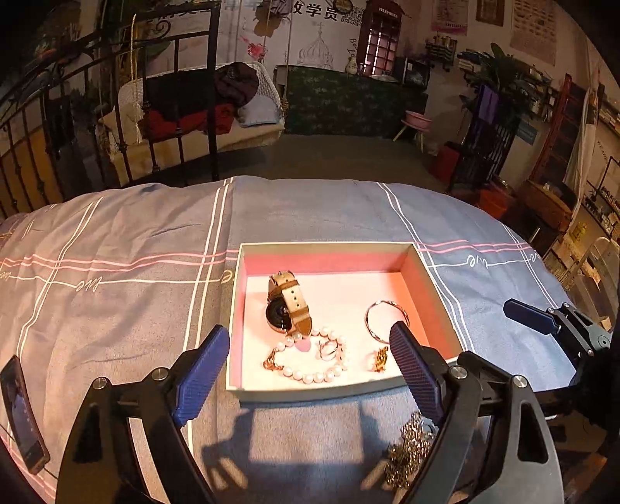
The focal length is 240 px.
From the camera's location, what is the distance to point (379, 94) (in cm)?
213.3

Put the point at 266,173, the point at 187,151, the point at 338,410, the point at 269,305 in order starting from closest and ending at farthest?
the point at 338,410, the point at 269,305, the point at 187,151, the point at 266,173

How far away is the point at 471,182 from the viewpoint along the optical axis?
181.4 centimetres

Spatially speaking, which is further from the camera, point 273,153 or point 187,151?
point 273,153

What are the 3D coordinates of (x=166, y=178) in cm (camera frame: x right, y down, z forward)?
(-84.2, -48.3, 115.3)

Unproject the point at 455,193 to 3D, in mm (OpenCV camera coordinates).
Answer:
(1229, -572, 1688)

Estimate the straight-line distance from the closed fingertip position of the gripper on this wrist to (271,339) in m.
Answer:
0.108

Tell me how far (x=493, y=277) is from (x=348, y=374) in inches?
12.30

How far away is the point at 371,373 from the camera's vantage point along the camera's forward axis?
0.205m

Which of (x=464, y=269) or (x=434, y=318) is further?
(x=464, y=269)

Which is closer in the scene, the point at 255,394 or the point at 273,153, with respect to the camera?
the point at 255,394

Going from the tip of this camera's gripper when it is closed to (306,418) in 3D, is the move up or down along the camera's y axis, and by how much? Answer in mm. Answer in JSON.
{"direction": "down", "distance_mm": 98}

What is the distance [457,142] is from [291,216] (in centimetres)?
289.2

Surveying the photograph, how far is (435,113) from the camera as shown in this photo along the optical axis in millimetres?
2340

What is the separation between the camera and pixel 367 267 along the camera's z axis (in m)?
0.289

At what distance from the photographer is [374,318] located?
24.8cm

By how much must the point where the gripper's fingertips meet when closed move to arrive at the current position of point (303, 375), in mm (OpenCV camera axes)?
(-5, 69, 69)

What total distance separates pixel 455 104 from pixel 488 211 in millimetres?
1535

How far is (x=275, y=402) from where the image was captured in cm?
17.7

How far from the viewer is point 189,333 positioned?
22.0 cm

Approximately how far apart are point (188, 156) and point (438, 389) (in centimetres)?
141.3

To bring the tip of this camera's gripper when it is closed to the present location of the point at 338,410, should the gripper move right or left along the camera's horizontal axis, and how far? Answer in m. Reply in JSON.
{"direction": "right", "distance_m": 0.025}

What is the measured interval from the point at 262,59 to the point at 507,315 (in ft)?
7.022

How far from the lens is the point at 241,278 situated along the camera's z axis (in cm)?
23.5

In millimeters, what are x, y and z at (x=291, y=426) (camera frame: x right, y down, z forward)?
(-16, 137, 163)

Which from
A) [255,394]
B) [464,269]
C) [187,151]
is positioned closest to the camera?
[255,394]

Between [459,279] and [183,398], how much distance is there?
1.176 ft
